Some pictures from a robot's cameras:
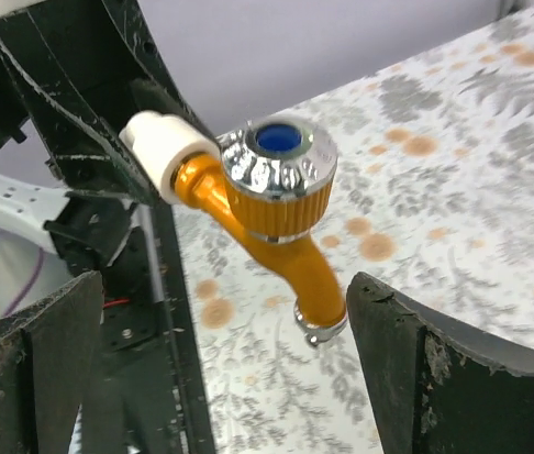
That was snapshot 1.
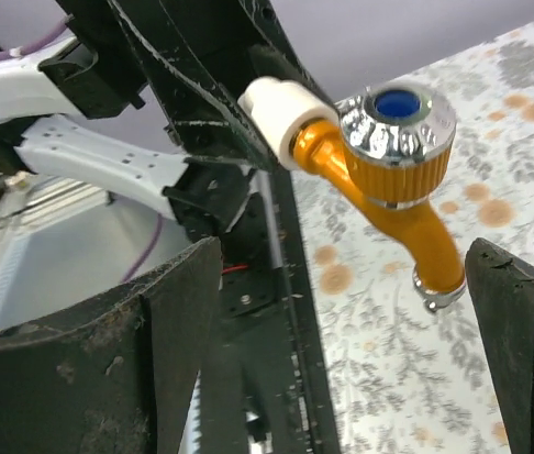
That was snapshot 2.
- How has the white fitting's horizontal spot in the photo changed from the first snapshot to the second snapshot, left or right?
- right
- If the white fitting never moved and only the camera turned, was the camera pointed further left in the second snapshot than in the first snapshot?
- yes
